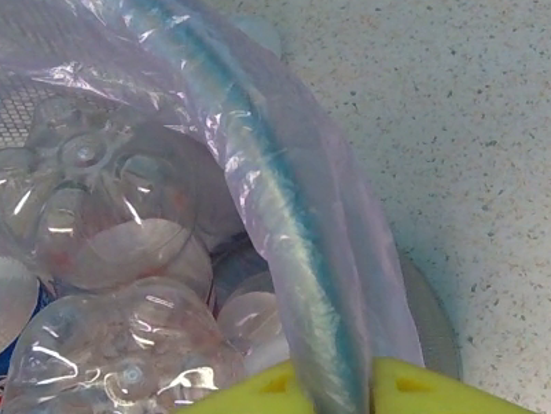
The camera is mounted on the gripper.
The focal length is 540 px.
Report the point-to-point distance between the point at (74,70) and the bin at pixel (271,194). (Unit: mm)
=> 104
Report the point-to-point distance between the point at (257,224) and the point at (133,39). (Unit: mm)
=> 49
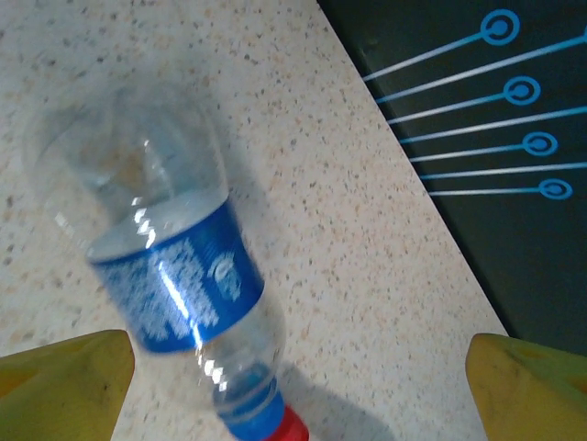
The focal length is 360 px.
Report the point-to-point distance between the point at (16,329) and the dark back wall at pixel (477,110). (Unit: mm)
=> 255
Report the point-to-point distance between the red cap at pixel (292,424) and the point at (20,329). (Unit: mm)
=> 136
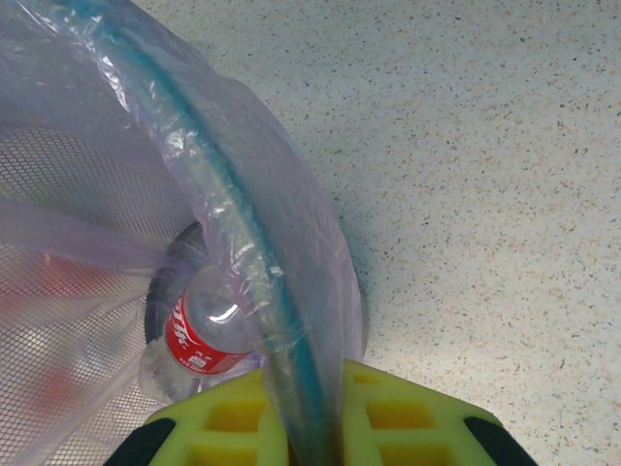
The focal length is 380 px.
Report the point-to-point distance between the point at (529,90) and the bottle at pixel (198,335). (Unit: mm)
=> 320
Report the point-to-point distance between the point at (148,104) and the point at (396,92). (Unit: mm)
=> 312
